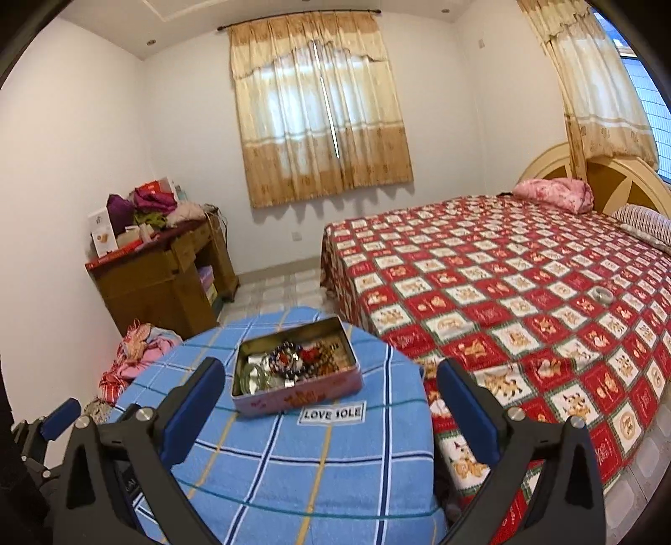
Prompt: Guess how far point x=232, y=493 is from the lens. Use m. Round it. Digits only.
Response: 0.22

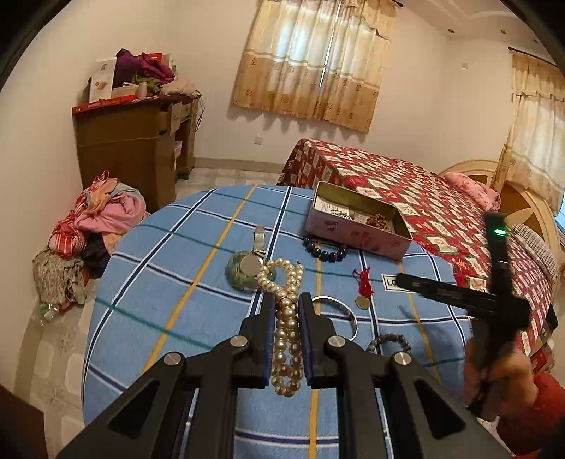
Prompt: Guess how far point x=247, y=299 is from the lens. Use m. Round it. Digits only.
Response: 0.25

